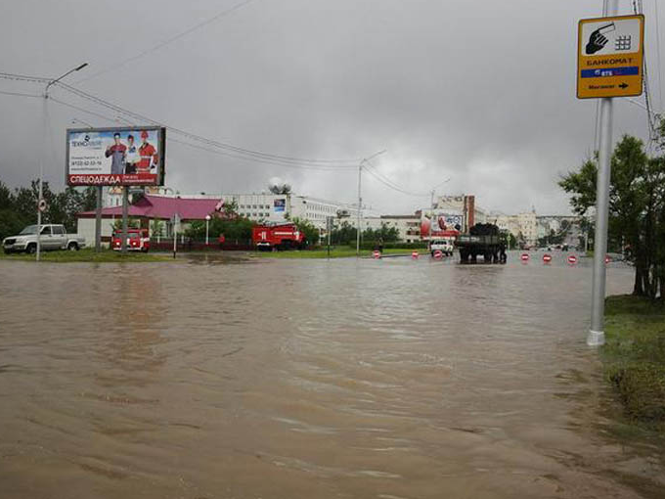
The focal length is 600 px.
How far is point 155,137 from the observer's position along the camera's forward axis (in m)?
32.7

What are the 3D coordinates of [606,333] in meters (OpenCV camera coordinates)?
(4.40, 1.34, 9.66)

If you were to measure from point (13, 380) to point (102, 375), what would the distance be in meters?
2.17

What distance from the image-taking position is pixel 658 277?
11140 millimetres

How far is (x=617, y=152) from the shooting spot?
15.3 m

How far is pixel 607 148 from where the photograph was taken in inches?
336

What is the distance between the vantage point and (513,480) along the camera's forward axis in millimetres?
3668

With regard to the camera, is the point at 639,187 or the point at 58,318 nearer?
the point at 58,318

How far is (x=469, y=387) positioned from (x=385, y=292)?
11.2 m

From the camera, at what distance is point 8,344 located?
319 cm

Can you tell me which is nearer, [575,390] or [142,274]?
[575,390]

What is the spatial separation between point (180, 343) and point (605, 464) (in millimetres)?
5298

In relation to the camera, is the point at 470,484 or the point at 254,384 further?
the point at 254,384

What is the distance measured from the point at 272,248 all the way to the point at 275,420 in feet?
168

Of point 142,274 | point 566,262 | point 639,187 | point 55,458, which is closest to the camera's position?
point 55,458

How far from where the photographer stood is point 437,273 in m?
27.4

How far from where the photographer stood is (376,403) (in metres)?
5.52

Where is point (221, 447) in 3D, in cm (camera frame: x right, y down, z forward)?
(-73, 130, 396)

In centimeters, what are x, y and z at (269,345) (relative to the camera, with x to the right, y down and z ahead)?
(-85, 130, 812)

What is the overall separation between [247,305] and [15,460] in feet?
31.0

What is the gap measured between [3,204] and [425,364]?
214 inches

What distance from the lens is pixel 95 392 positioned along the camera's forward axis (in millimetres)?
4728

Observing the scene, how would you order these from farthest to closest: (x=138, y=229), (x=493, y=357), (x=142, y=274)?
(x=138, y=229) → (x=142, y=274) → (x=493, y=357)
